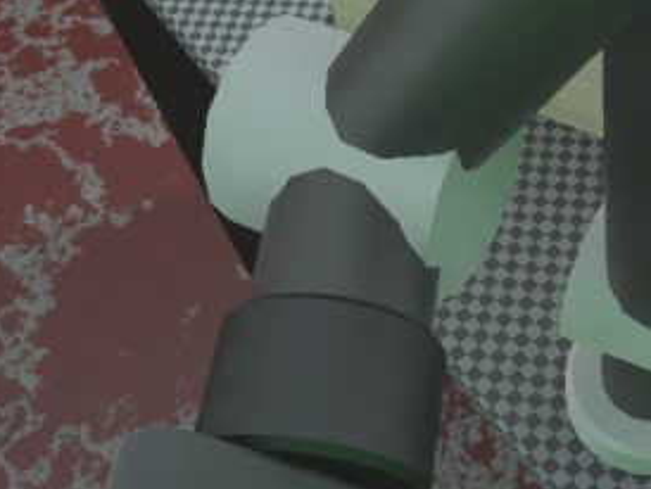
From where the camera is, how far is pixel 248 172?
13.29 inches

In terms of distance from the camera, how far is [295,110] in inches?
12.86

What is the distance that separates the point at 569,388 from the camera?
23.30 inches

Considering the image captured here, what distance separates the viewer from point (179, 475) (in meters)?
0.265
